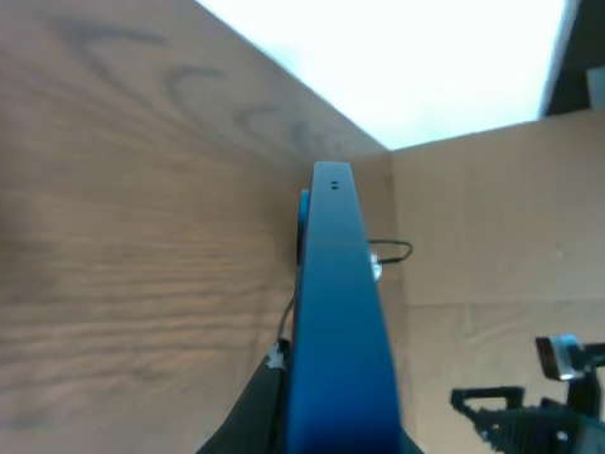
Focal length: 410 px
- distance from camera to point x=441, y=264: 100.3 cm.
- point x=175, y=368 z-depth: 33.4 cm.
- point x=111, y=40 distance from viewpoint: 31.8 cm.
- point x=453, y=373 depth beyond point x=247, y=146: 50.9 cm.
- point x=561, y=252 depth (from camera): 87.6 cm.
